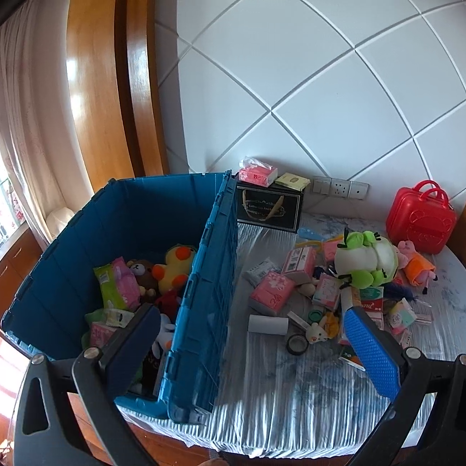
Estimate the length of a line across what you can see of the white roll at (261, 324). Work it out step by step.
Actual size ≈ 9.9 cm
Edge pixels: (248, 323), (287, 326)
Size in pixels = √((287 - 248)² + (326 - 323)²) = 39 px
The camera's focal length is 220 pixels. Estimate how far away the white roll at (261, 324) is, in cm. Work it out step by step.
Distance = focal length · actual size / size in pixels = 220 · 9.9 / 39 = 55.8 cm
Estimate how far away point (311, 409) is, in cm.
38.4
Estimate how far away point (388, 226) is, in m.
0.812
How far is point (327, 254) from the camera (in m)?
0.643
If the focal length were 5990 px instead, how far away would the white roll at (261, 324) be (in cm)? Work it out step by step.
Distance = focal length · actual size / size in pixels = 5990 · 9.9 / 39 = 1520.5 cm
